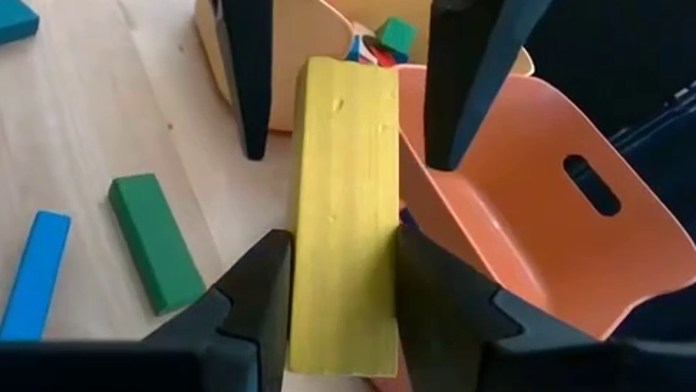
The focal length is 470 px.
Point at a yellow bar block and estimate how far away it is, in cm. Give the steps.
Position in the image: (345, 184)
Edge pixels: (342, 373), (345, 62)
Apparent span = sqrt((345 - 342)^2 + (373 - 62)^2) = 311 px
Physical span: about 7.1 cm
Distance = focal length * physical span / apparent span = 470 * 7.1 / 311 = 10.7 cm
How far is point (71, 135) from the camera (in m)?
0.262
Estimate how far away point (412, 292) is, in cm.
8.4
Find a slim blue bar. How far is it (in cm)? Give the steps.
Position in the image: (36, 279)
Edge pixels: (18, 273), (54, 284)
Apparent span = sqrt((54 - 18)^2 + (284 - 273)^2) = 38 px
Physical span: about 1.4 cm
Distance = focal length * physical span / apparent span = 470 * 1.4 / 38 = 17.3 cm
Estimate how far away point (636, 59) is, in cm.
107.9
